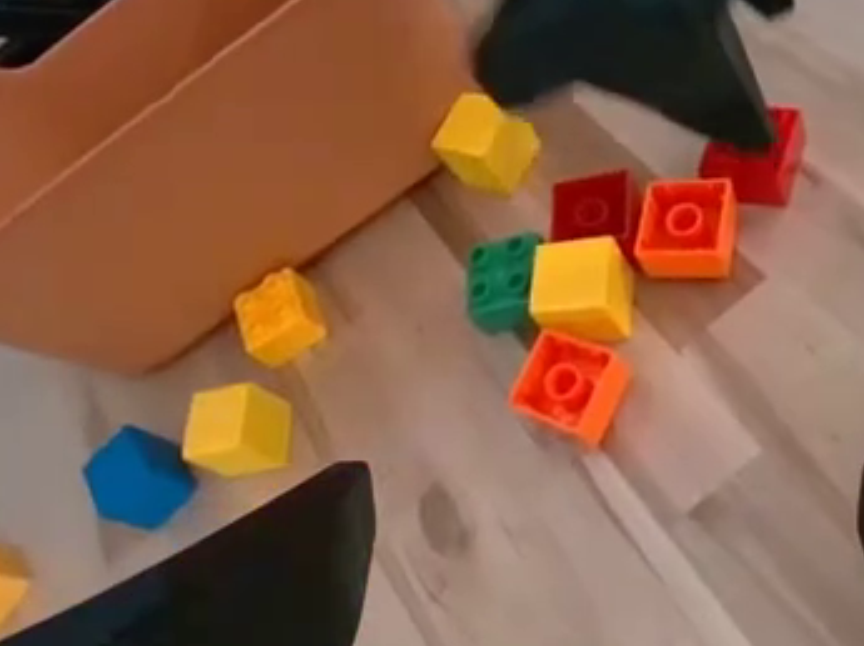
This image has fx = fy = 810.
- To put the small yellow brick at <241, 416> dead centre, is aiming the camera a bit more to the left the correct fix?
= yes
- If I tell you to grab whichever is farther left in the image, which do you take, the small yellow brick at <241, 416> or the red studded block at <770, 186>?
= the small yellow brick
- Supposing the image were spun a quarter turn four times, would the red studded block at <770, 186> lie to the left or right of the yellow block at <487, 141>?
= right
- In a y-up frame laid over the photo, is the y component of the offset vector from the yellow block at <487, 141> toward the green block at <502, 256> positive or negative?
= negative
